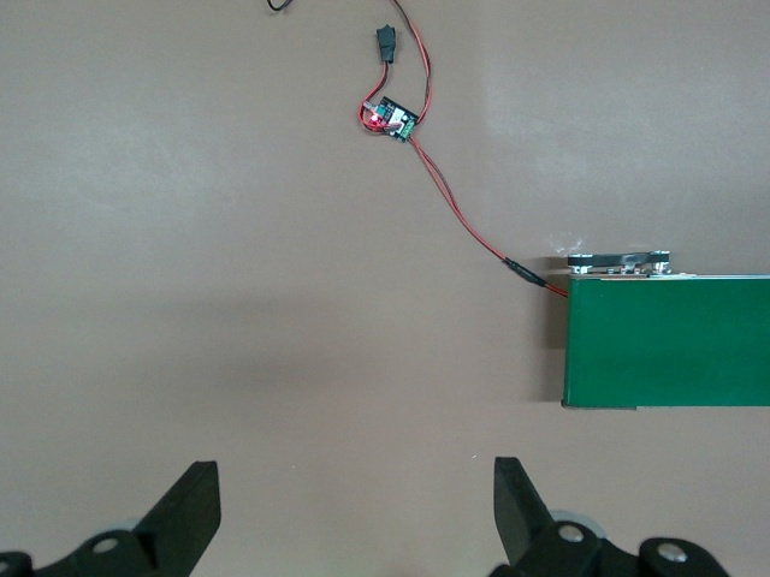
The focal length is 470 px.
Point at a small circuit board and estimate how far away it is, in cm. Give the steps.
Position in the image: (389, 111)
Opposite edges: (377, 109), (411, 130)
Span in the image = sqrt((411 - 377)^2 + (130 - 109)^2) = 40 px
Actual span: about 4.8 cm
Depth = focal length * actual span / span in the image = 470 * 4.8 / 40 = 56.4 cm
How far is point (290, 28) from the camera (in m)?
0.549
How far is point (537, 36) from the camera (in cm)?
53.4
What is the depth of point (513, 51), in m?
0.539
